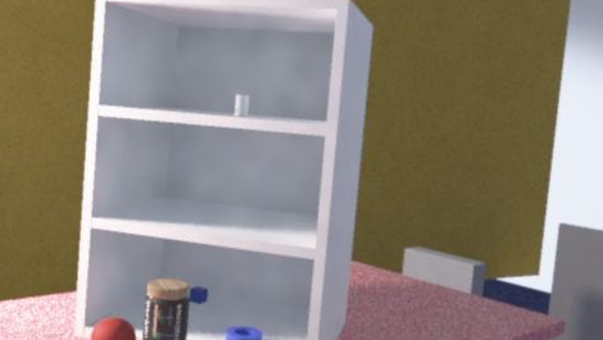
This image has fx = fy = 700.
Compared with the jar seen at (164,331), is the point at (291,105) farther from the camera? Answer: yes
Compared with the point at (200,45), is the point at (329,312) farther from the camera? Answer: no
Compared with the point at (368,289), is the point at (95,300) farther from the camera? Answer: no
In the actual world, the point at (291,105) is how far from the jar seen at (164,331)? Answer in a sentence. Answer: The segment joining the point at (291,105) and the jar seen at (164,331) has a length of 0.53 m.
